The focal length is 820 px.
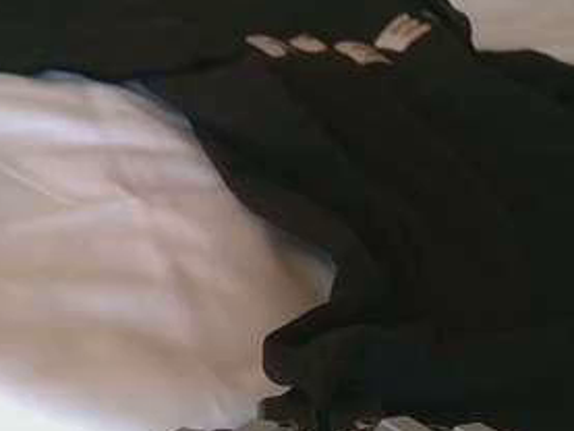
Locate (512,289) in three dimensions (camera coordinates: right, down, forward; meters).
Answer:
(0.091, 0.030, 0.331)

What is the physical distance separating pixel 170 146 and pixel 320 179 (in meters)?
0.08

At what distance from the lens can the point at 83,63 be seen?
450mm

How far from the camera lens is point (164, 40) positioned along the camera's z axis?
48.2 cm

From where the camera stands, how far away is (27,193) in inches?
13.53

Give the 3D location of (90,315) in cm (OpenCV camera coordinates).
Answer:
(-6.8, 3.5, 27.9)

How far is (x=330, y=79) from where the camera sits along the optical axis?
51.0cm

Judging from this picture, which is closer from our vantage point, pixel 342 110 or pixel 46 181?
pixel 46 181

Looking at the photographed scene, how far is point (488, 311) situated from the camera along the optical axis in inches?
12.37

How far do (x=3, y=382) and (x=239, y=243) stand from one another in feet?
0.38

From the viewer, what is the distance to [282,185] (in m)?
0.36

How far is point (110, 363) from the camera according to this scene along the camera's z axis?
260mm

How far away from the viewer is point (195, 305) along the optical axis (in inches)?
11.46

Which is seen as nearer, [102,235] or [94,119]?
[102,235]

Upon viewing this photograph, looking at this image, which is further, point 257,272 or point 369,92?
point 369,92

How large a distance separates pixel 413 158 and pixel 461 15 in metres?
0.29

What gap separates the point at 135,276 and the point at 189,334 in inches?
1.48

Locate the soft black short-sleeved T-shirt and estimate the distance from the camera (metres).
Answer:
[514,212], 0.384 metres
